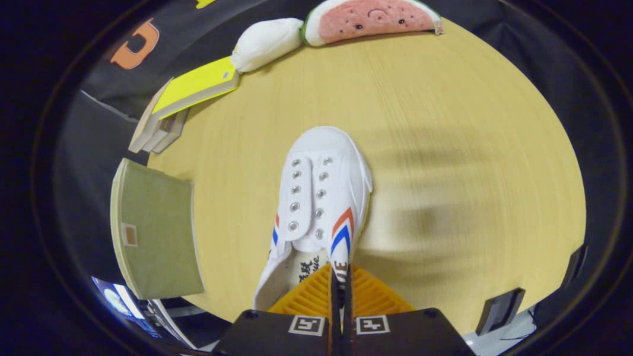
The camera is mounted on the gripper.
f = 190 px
* **distance camera to the wooden table at (461,146):** 169mm
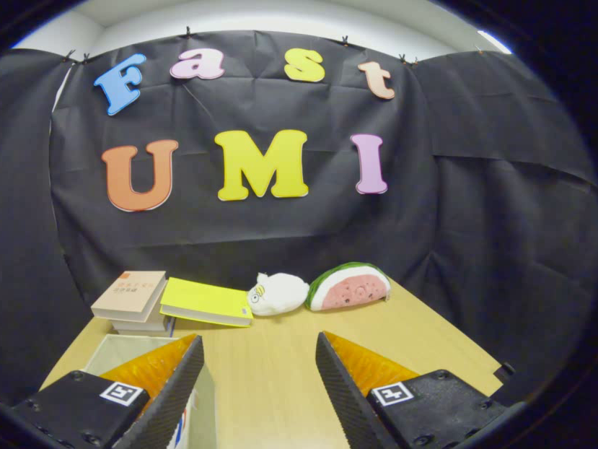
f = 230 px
* **distance camera to the point at (337,219):** 961mm
